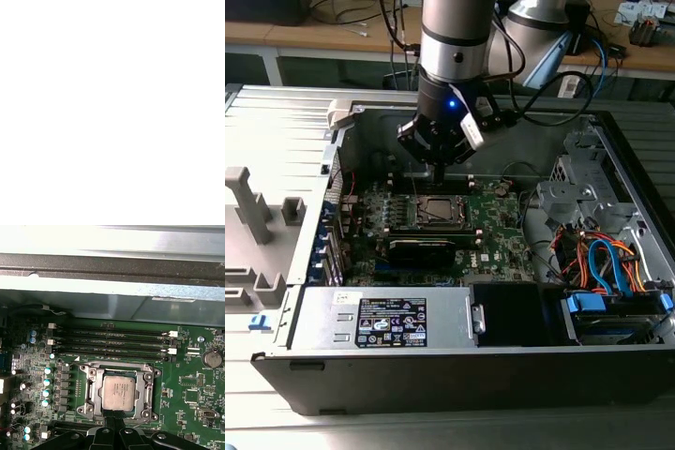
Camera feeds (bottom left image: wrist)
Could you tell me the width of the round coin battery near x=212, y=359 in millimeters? 23 mm
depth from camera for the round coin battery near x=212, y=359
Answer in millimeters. 226 mm
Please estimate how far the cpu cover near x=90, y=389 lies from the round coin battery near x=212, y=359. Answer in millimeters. 155 mm
